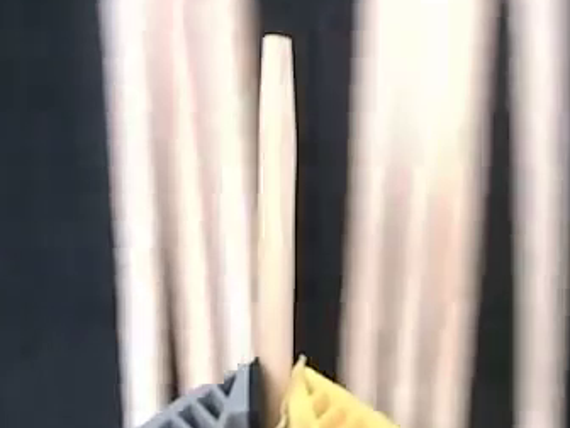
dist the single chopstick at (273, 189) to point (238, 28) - 26 mm
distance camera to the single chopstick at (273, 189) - 129 mm
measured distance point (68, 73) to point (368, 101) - 48 mm
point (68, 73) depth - 127 mm
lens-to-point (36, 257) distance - 133 mm
